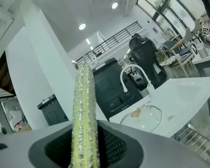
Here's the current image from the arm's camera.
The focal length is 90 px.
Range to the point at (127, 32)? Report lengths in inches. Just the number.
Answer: 227.0
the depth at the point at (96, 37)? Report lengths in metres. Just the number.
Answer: 5.995
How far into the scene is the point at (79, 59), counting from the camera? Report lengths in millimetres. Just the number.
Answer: 6013
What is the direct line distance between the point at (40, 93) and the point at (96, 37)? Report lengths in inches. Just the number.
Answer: 244.1
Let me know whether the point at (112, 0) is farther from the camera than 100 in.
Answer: Yes.
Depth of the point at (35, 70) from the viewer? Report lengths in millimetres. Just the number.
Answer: 982
